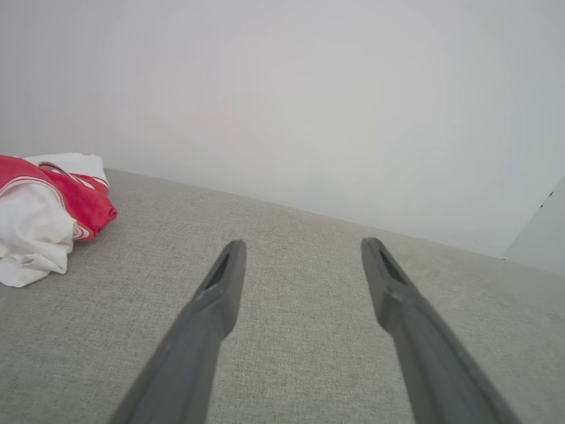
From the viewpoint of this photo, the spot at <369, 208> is 633 mm away.
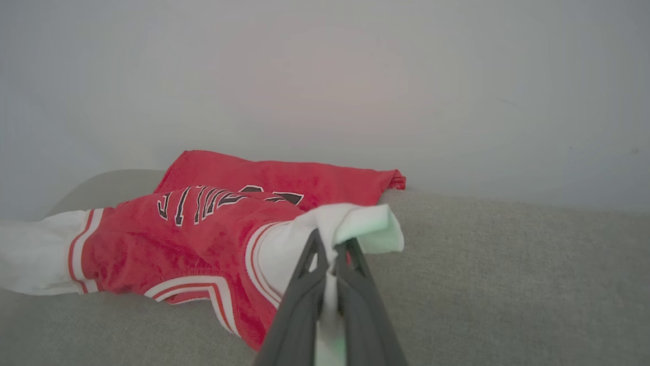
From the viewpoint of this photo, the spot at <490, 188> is 424 mm away.
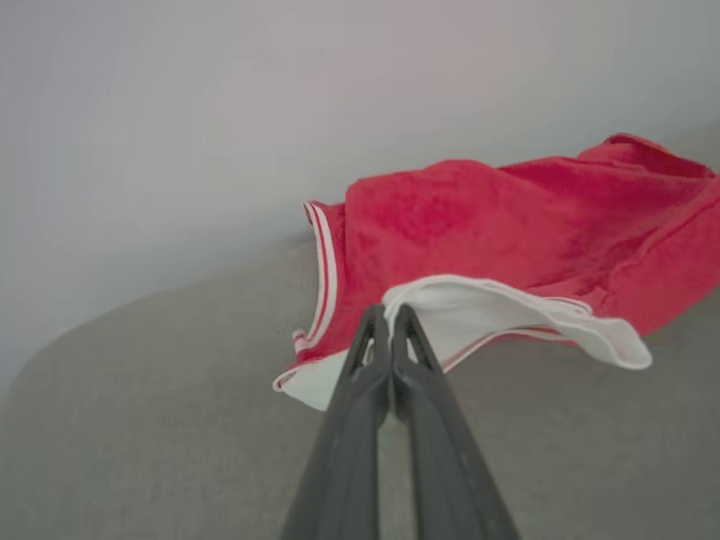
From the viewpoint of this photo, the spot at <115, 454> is 274 mm away.
